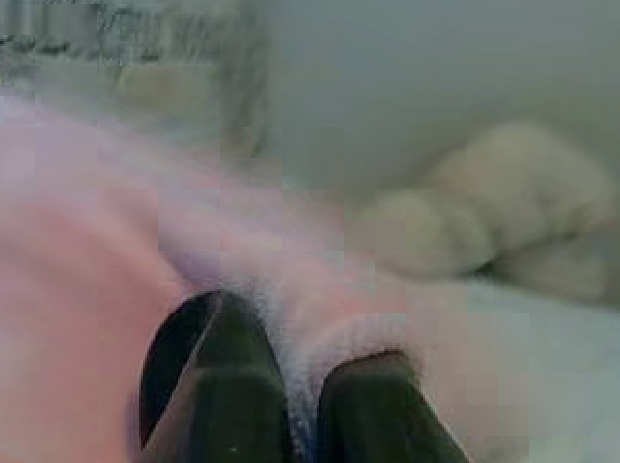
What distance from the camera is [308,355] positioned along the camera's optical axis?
84mm

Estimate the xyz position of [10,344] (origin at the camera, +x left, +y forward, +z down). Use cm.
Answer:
(4.4, 11.0, 1.7)

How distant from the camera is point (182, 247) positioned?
0.369ft

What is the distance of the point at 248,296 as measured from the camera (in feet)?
0.29

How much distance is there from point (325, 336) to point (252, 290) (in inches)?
0.44

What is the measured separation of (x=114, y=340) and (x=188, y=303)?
0.109ft

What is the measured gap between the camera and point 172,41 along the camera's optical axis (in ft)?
3.22

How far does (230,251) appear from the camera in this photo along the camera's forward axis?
0.10 metres

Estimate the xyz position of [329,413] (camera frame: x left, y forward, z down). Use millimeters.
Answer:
(-2, 74, 17)

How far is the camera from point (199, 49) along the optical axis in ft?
3.58

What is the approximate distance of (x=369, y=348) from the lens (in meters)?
0.09

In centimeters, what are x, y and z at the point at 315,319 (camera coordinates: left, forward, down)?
(0.0, 8.8, 1.0)

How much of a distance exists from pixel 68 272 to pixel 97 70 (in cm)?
71.5

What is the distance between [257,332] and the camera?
3.19 inches

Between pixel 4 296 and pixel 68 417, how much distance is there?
0.03 meters

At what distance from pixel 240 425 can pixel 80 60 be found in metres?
0.74

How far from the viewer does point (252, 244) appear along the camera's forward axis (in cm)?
10.2
